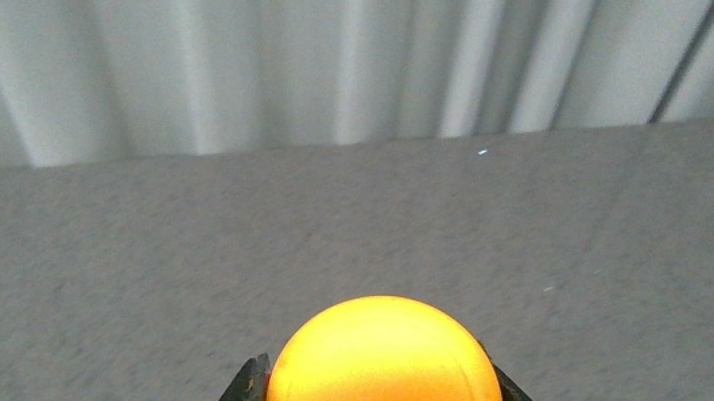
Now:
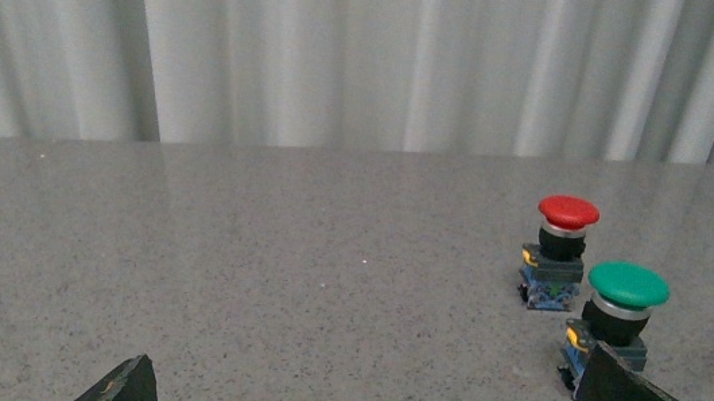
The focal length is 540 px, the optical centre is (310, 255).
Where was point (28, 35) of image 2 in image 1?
out of view
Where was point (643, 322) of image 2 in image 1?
out of view
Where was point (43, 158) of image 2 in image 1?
out of view
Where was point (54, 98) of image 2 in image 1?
out of view
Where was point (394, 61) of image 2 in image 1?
[154, 34]
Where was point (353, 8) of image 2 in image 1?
out of view
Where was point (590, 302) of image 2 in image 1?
out of view
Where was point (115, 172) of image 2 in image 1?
out of view
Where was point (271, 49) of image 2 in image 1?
out of view
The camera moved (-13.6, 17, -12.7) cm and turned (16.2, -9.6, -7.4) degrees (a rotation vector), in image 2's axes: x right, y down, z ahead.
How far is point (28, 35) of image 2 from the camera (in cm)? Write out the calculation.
In image 1: out of view, so can't triangulate
Depth by eye ≈ 66.3 cm
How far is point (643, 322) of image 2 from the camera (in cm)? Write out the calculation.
In image 1: out of view, so can't triangulate
Depth by eye ≈ 27.7 cm
